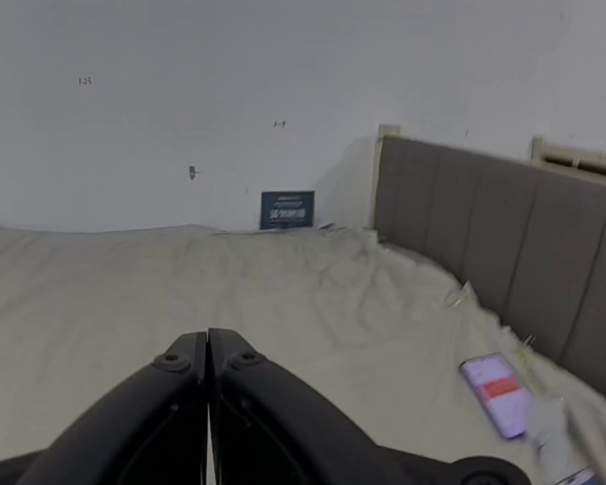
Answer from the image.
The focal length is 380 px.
What's the range from the camera to the spot at pixel column 209, row 305? Answer in mm. Answer in JSON.
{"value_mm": 718}
Answer this for the image: the spot at pixel column 531, row 114 closer to the camera than the spot at pixel column 39, row 232? Answer in JSON.
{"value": false}
How far off is the spot at pixel column 289, row 46 from whoever took this picture? Answer in mm. Answer in JSON.
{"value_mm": 1075}
Tell me by how much the spot at pixel column 204, row 145 is farther from the camera than the spot at pixel column 151, row 386. Answer in mm. Answer in JSON.
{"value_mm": 1029}
Let me know the depth of the spot at pixel column 502, row 206. Answer in mm. Answer in JSON.
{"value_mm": 676}
Between the spot at pixel column 39, row 232 and the spot at pixel column 209, row 305, what's the distance? Answer in mm. Answer in JSON.
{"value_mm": 655}
